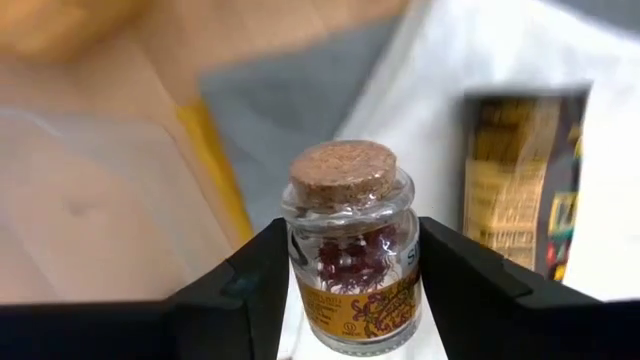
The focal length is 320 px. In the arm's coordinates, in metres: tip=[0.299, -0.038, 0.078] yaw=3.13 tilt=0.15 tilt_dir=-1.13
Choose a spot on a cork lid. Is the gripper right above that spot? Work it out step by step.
Cork lid: pixel (343, 172)
Spot straight below the gripper: (351, 234)
Gap right in the picture ≈ -0.002 m
Gap up in the picture ≈ 0.025 m
Picture right, in the arm's axes = (cos(yaw), sin(yaw)) = (cos(3.13), sin(3.13)) = (-1.000, 0.012)
Picture up, in the arm's axes = (-sin(yaw), cos(yaw)) = (-0.012, -1.000)
Move = gap right · picture right + gap up · picture up = -0.002 · (-1.000, 0.012) + 0.025 · (-0.012, -1.000) = (0.002, -0.025) m
New position = tip + move = (0.299, -0.038) + (0.002, -0.025) = (0.301, -0.063) m
Length of the move = √(0.002² + (-0.025)²) = 0.025 m
Lined up (within 0.02 m)? 0.025 ≥ 0.02, so no
